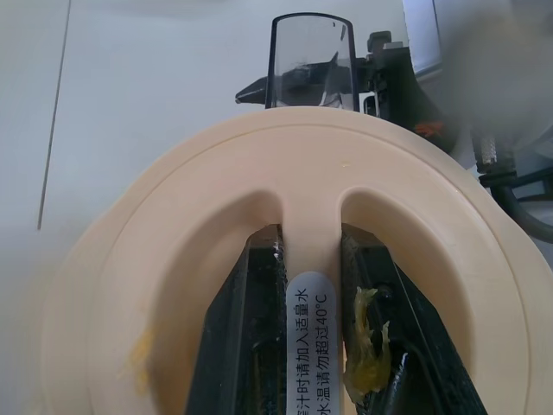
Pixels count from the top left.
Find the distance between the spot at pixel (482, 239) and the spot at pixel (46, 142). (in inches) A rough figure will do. ~12 inches
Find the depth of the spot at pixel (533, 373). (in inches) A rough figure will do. ~3 inches
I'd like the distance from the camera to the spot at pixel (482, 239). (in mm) ~94 millimetres
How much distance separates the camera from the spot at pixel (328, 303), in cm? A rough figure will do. ~8 centimetres
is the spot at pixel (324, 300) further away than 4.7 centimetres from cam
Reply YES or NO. YES
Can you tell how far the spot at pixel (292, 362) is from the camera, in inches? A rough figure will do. ~3 inches
